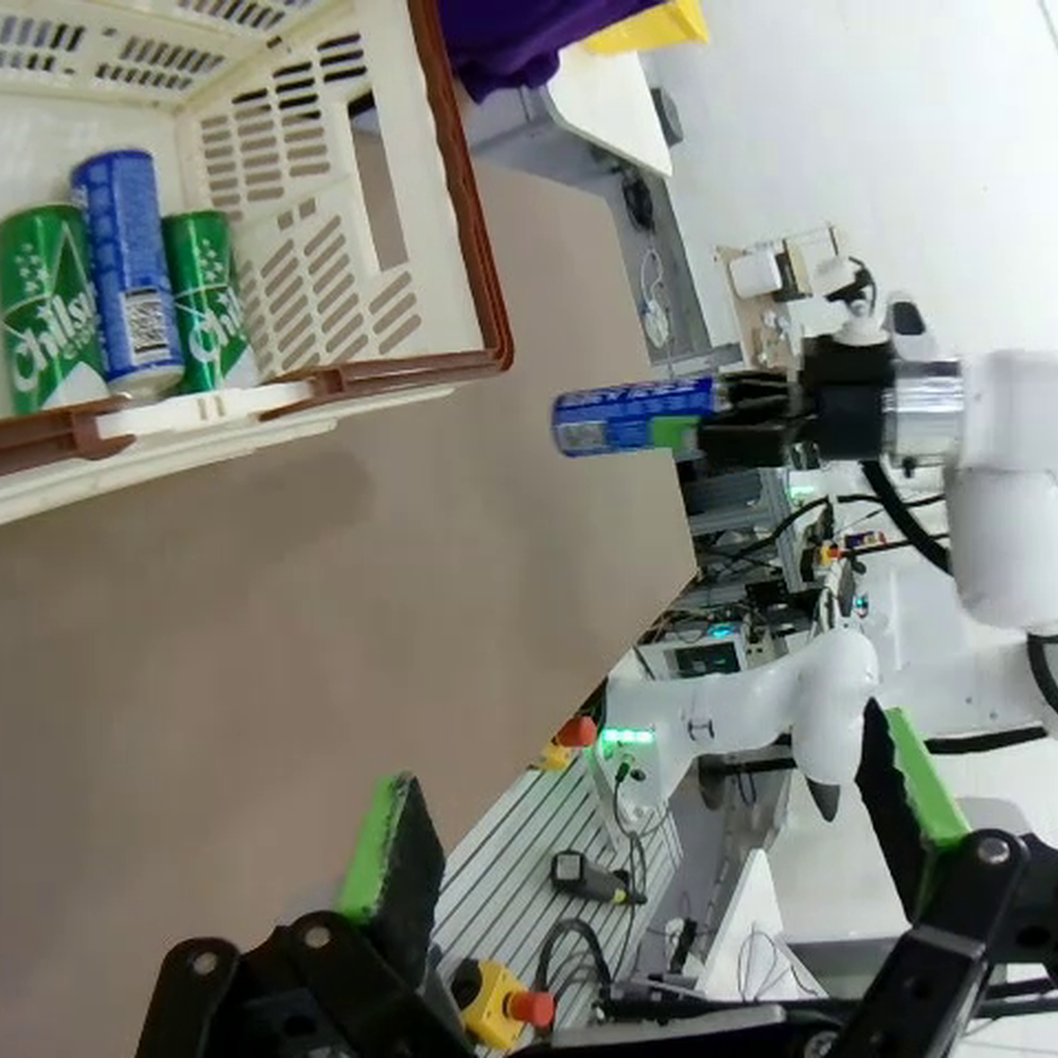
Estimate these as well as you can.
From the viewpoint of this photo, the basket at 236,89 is 0.41 meters away.
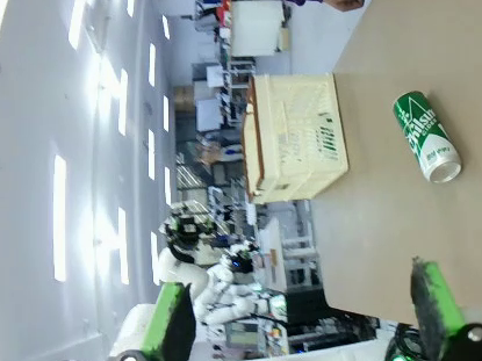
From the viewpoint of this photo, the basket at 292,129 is 0.95 meters away.
